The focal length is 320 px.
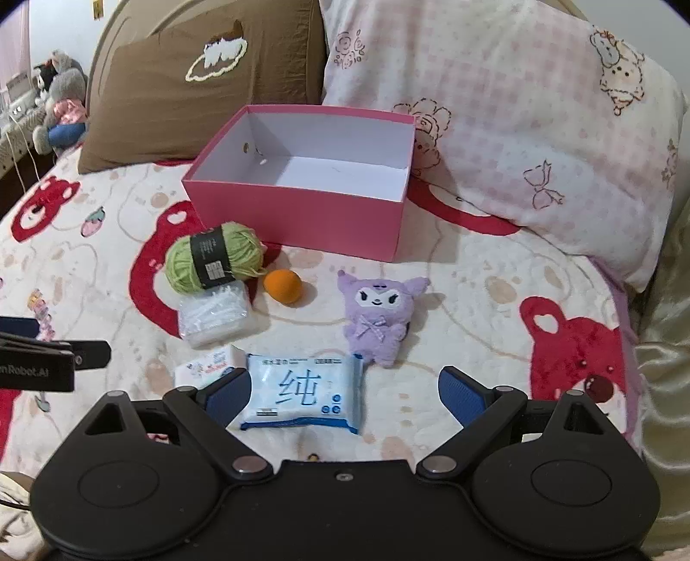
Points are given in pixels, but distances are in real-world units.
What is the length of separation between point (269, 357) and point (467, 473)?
29.3 cm

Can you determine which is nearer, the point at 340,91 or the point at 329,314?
the point at 329,314

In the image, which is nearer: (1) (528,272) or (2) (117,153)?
(1) (528,272)

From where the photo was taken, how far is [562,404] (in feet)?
0.242

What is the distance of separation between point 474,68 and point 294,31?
0.306 metres

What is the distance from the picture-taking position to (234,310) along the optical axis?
0.360m

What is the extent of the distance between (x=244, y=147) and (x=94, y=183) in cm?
42.2

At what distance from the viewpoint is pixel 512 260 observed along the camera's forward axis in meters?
0.414

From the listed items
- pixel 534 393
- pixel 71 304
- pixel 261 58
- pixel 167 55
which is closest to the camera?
pixel 534 393

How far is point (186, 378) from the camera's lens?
0.314m

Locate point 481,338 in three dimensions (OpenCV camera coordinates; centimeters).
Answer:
(16.4, 4.5, 35.4)

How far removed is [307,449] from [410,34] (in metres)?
0.562

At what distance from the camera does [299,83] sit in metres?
0.462

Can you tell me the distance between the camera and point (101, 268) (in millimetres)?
420

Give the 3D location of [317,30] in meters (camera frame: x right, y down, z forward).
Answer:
(-0.047, -0.475, 0.418)

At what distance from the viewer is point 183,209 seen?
48.4 cm

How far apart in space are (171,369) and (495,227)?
0.492 meters

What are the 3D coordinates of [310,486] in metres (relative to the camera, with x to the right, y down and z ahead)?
(-0.006, 0.035, 0.052)

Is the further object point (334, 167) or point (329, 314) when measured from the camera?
point (334, 167)

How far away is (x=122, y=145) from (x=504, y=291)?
0.804m

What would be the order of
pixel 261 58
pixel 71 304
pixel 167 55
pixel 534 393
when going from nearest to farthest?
1. pixel 534 393
2. pixel 71 304
3. pixel 261 58
4. pixel 167 55

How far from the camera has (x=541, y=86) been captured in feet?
1.041

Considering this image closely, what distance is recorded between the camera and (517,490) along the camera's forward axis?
1.77 inches
